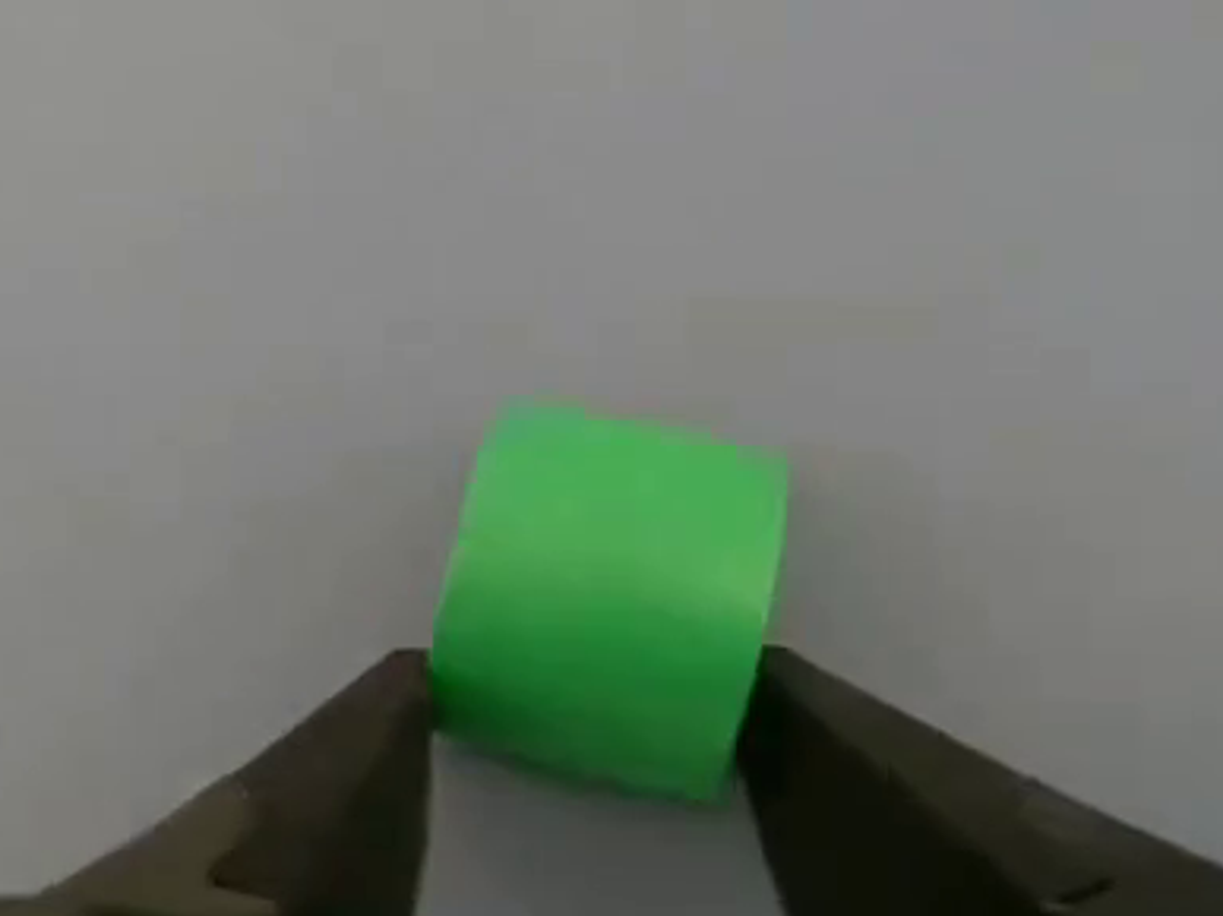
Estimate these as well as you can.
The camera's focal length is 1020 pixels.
- the depth at the green block at (608, 601)?
- 9.2 cm
- Width across the green block at (608, 601), please.
- 2.9 cm
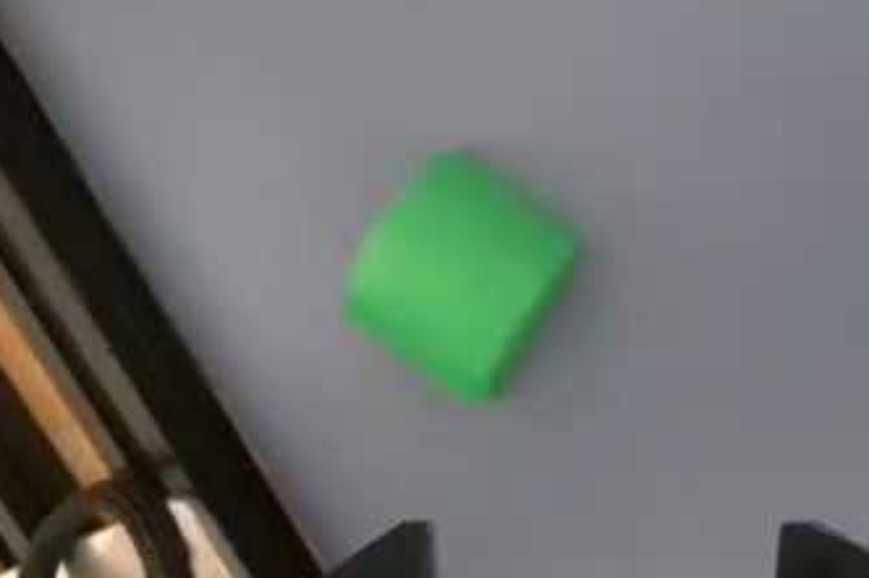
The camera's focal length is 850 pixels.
- the depth at the green block at (456, 270)?
- 15.3 cm
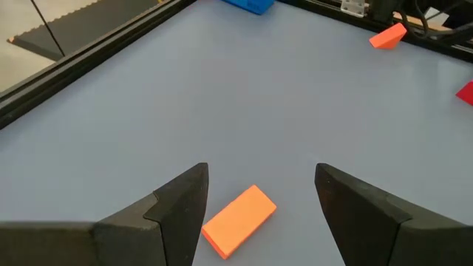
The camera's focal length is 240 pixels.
- the depth at the salmon bar at (238, 221)?
- 19.5 cm
